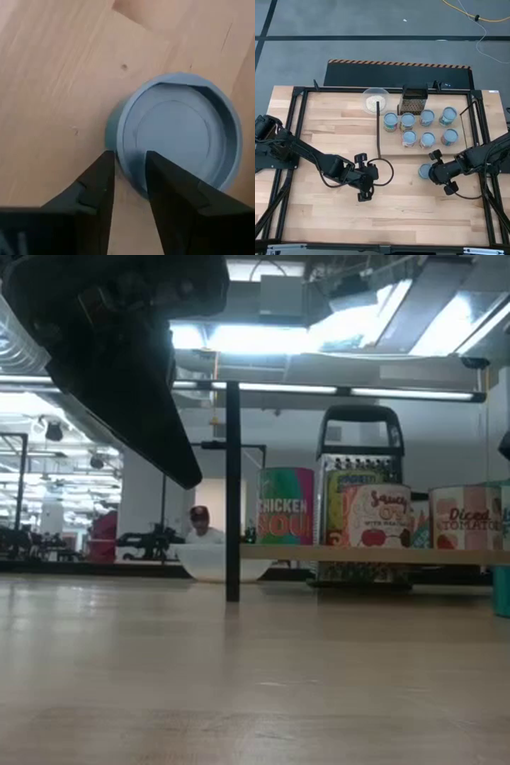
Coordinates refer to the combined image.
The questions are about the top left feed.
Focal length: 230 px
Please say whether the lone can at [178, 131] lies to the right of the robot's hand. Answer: Yes.
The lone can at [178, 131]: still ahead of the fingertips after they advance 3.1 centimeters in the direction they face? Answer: No.
